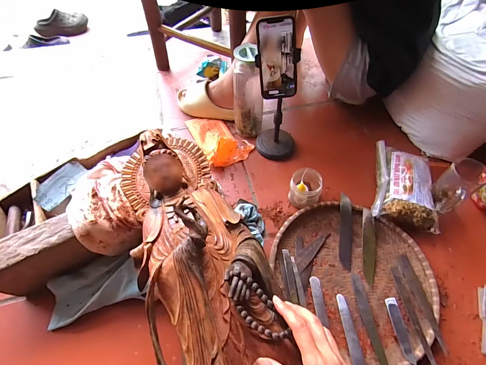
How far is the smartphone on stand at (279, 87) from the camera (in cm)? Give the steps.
Opposite edges: (276, 16), (276, 160)
Real size ≈ 35.3 cm
Apparent size = 160 - 16 = 144 px
Focal length ≈ 270 px
Distance from the camera = focal length * real size / apparent size = 270 * 35.3 / 144 = 66.2 cm
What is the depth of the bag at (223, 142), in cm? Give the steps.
Opposite edges: (186, 120), (241, 160)
Real size ≈ 19.8 cm
Apparent size = sqrt((241 - 186)^2 + (160 - 120)^2) = 68 px
Distance from the camera = focal length * real size / apparent size = 270 * 19.8 / 68 = 78.6 cm
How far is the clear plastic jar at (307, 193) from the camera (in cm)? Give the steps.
Opposite edges: (302, 167), (302, 208)
Real size ≈ 9.9 cm
Apparent size = 208 - 167 = 41 px
Distance from the camera = focal length * real size / apparent size = 270 * 9.9 / 41 = 65.2 cm
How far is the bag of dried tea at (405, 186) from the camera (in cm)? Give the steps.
Opposite edges: (377, 141), (439, 233)
Real size ≈ 27.6 cm
Apparent size = sqrt((439 - 377)^2 + (233 - 141)^2) = 111 px
Distance from the camera = focal length * real size / apparent size = 270 * 27.6 / 111 = 67.1 cm
